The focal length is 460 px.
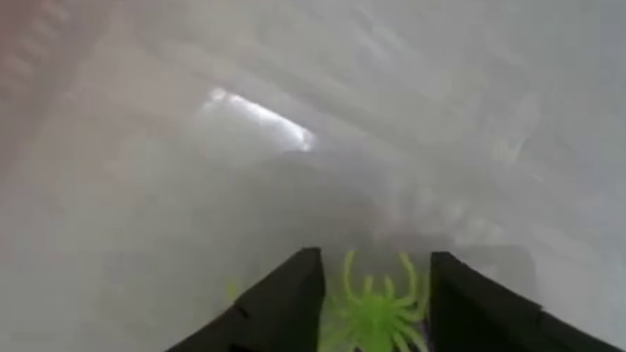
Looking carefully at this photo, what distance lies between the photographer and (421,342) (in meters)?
0.10

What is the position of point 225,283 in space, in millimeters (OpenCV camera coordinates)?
(-20, 24, 105)

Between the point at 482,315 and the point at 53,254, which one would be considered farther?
the point at 53,254

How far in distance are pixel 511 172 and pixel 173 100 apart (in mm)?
82

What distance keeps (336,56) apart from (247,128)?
27 mm

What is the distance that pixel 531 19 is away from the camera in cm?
11.1

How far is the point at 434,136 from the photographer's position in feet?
0.36

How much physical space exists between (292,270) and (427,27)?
6.5cm

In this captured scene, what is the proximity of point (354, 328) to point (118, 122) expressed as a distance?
0.07 m

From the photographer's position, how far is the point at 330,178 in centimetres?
10.7

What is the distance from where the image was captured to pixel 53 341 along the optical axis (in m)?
0.10

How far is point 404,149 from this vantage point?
0.11 meters

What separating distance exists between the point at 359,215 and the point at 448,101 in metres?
0.04

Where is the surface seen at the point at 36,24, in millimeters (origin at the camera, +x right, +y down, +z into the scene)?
(-61, -33, 105)

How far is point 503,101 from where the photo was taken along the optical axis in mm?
110

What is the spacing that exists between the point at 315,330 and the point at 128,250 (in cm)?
4.5

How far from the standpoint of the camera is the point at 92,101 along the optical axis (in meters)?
0.10

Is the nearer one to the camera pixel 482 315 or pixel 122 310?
pixel 482 315

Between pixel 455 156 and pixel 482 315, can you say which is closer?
pixel 482 315

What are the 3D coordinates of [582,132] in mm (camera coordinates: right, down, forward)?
(67, -11, 110)

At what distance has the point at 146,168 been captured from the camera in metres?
0.10
